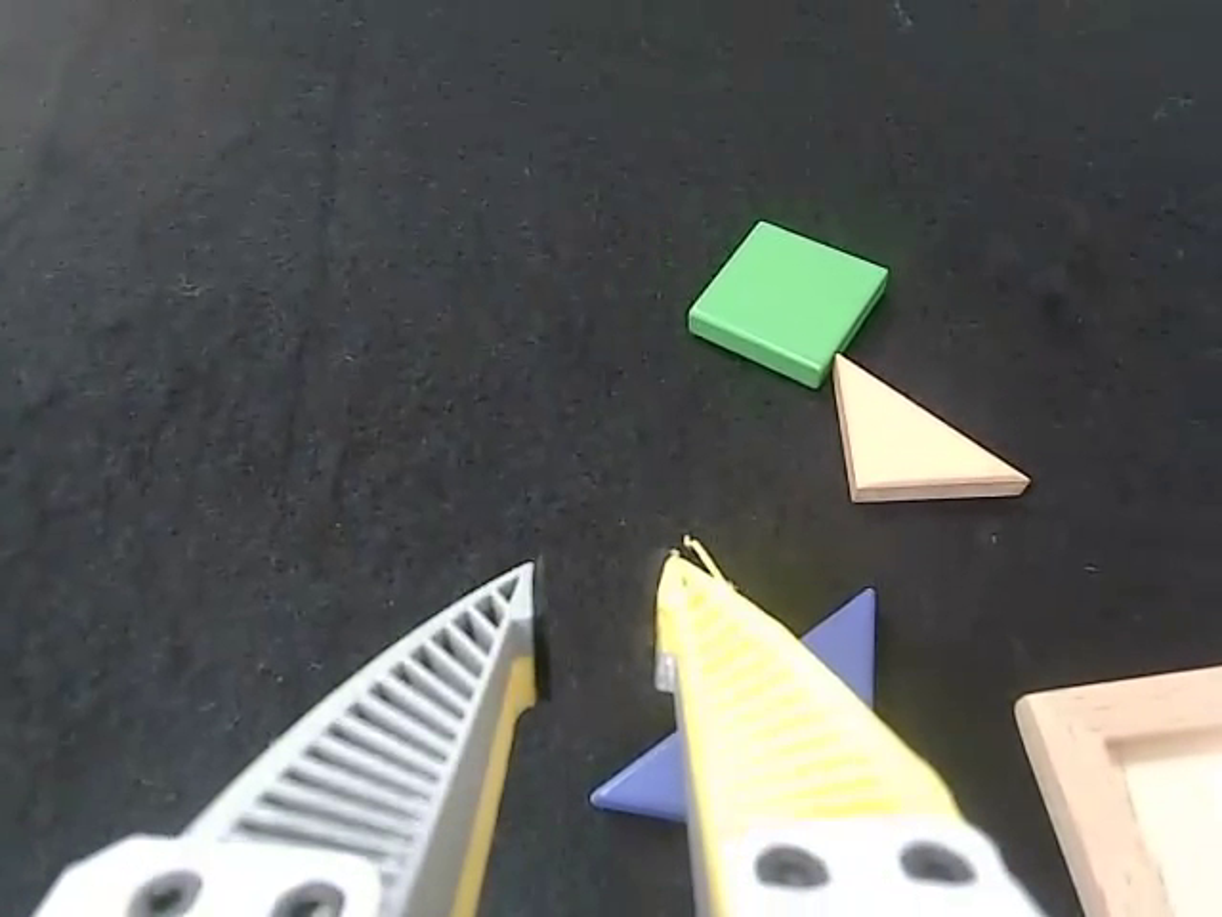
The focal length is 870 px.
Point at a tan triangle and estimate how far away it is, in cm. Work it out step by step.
Position in the image: (905, 453)
Edge pixels: (879, 501), (934, 417)
Span in the image = √((934 − 879)² + (501 − 417)²) = 100 px
Physical span ≈ 2.2 cm
Depth = focal length × physical span ÷ span in the image = 870 × 2.2 ÷ 100 = 19.1 cm
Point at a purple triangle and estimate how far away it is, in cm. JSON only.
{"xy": [652, 791], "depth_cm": 15.4}
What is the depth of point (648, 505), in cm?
19.1
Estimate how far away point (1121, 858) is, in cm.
14.0
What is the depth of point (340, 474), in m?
0.203
